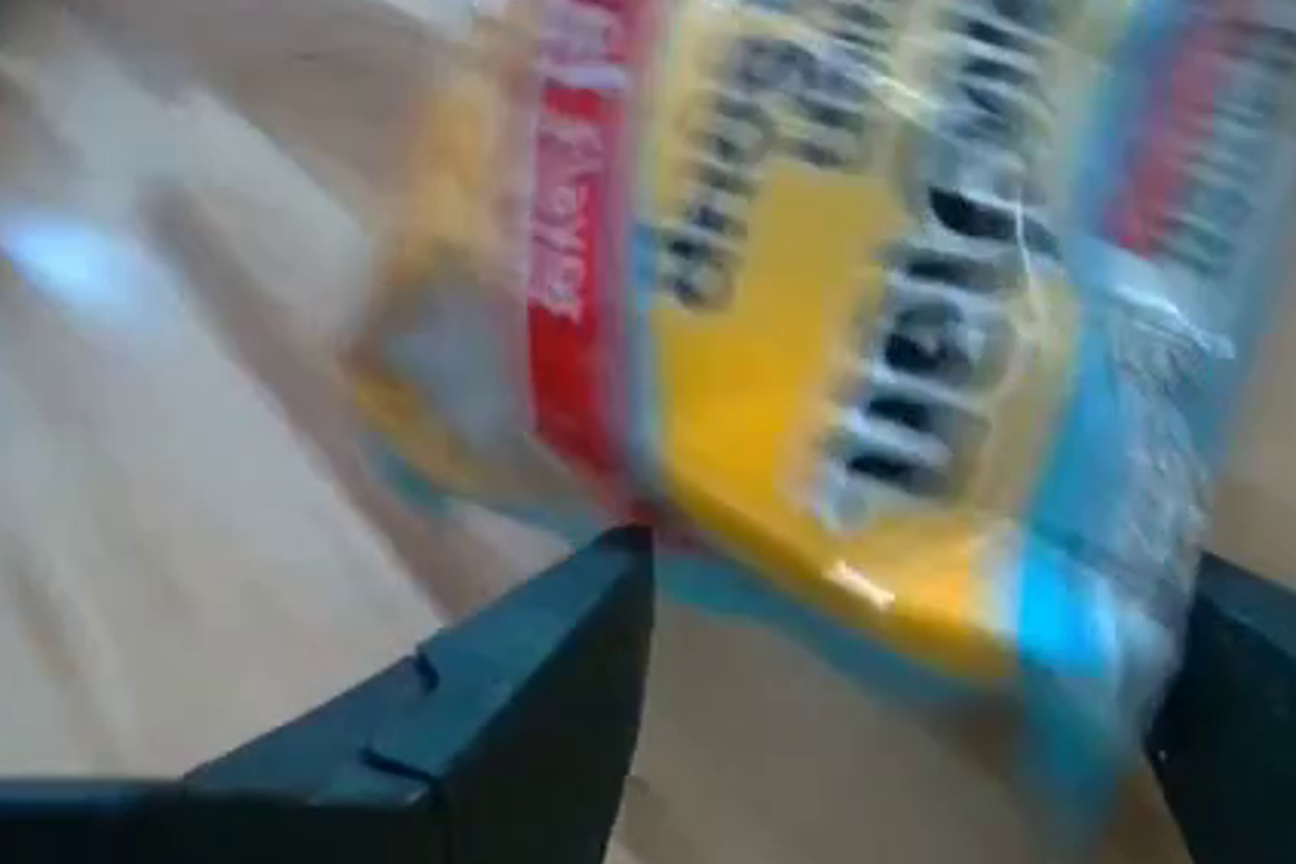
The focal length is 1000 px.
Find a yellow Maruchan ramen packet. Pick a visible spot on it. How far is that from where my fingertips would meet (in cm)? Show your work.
Where the fingertips would meet: at (888, 567), depth ≈ 10.9 cm
Yellow Maruchan ramen packet: at (850, 225), depth ≈ 9.6 cm
Forward = object depth - fingertip depth = 9.6 - 10.9 = -1.3 cm
Right of the fingertips ≈ -0.5 cm
Down from the fingertips ≈ -3.5 cm
Total distance = sqrt(forward^2 + right^2 + down^2) = sqrt((-1.3)^2 + (-0.5)^2 + (-3.5)^2) = 3.8 cm
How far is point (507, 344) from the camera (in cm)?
10.9
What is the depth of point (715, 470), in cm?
9.5
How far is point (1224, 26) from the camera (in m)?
0.100
